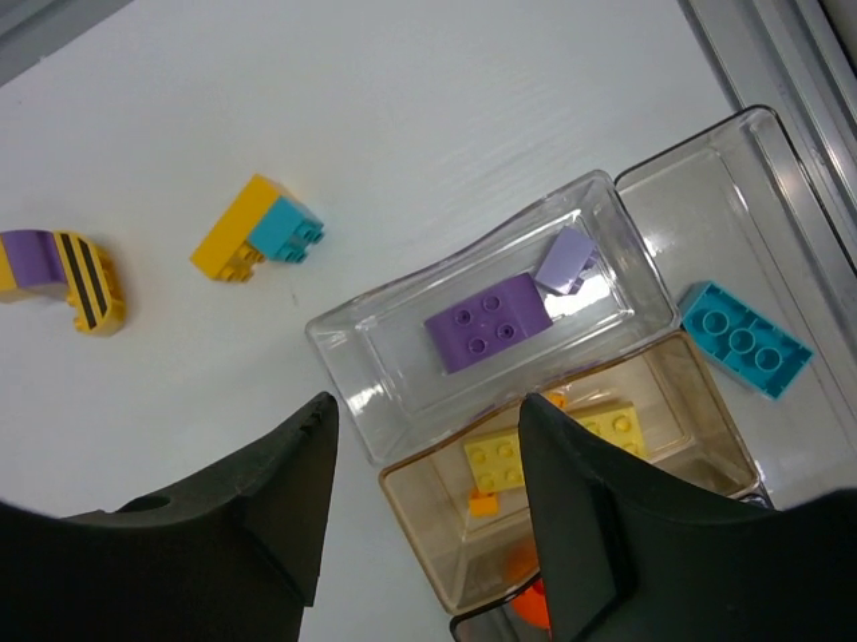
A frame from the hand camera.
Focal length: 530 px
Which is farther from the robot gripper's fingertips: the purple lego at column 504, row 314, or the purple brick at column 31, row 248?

purple brick

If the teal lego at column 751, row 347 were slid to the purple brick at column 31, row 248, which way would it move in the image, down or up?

up

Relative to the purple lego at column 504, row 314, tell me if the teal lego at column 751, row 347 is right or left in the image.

right

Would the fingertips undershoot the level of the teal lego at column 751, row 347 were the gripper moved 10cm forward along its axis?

no

